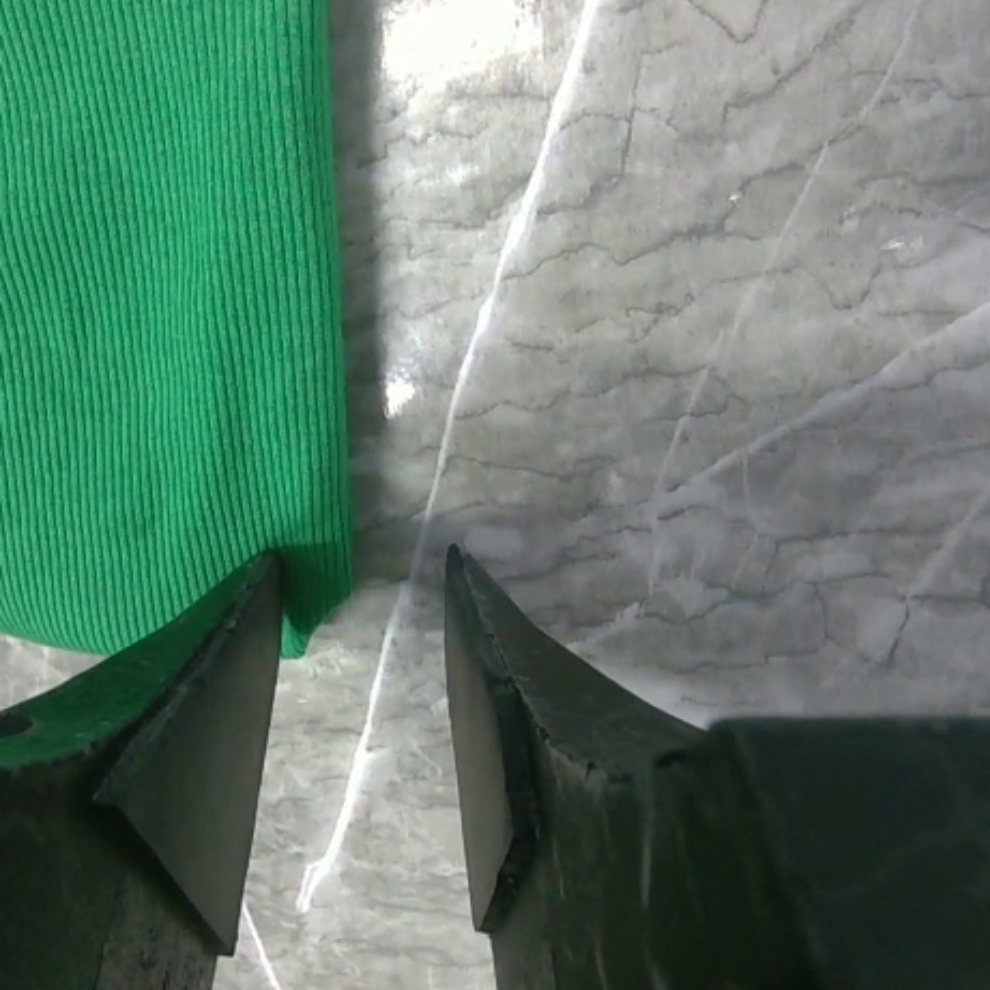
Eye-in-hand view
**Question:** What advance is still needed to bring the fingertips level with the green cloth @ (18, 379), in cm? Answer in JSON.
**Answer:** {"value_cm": 2.3}

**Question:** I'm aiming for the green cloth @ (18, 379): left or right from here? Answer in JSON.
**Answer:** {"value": "left"}

